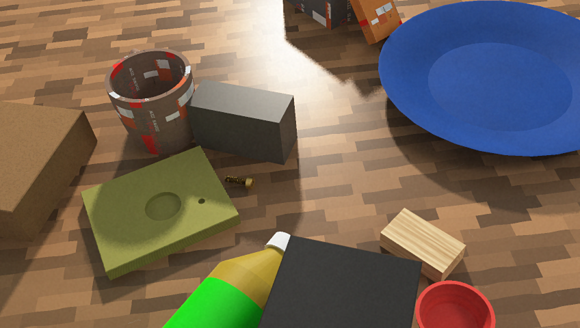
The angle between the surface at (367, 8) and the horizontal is 52°.
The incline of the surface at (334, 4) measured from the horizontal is 90°.
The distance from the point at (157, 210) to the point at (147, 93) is 5.4 inches.
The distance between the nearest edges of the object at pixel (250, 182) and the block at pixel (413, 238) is 4.8 inches.
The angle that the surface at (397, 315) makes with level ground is 0°.
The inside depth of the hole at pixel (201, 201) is 0.2 inches.
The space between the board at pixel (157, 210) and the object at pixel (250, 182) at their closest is 0.2 inches.
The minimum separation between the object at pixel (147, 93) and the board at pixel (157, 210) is 0.5 inches.
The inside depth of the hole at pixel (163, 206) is 0.2 inches.
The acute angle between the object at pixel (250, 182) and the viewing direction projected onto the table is 69°.
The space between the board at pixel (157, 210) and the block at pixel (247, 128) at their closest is 0.3 inches.
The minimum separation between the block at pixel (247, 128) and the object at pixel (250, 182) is 1.1 inches.
